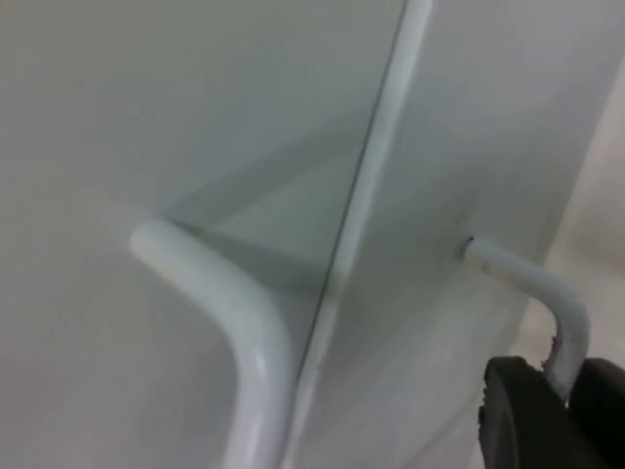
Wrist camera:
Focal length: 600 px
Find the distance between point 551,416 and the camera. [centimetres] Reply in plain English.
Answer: About 9.5 centimeters.
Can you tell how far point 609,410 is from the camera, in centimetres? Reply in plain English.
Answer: Estimated at 10.6 centimeters.
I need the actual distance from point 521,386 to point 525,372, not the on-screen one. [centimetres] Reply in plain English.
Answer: ~0.9 centimeters
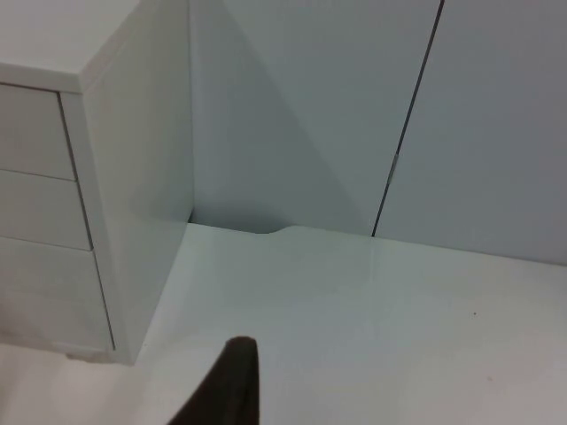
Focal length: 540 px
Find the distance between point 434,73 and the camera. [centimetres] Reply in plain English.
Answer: About 58.4 centimeters.
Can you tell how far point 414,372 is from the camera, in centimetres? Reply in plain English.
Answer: Estimated at 60.1 centimeters.
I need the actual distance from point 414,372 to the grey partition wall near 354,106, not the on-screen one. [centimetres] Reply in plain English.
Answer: ~30.7 centimeters
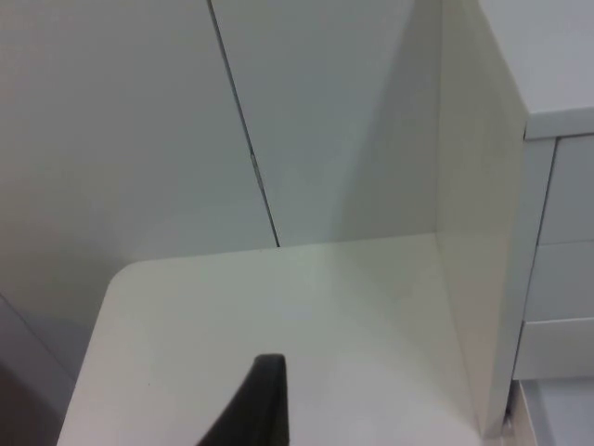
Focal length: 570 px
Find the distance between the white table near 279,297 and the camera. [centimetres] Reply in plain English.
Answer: About 67.6 centimeters.
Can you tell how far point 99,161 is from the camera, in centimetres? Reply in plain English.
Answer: Estimated at 63.5 centimeters.
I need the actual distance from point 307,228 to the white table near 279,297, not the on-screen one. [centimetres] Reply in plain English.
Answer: ~9.5 centimeters
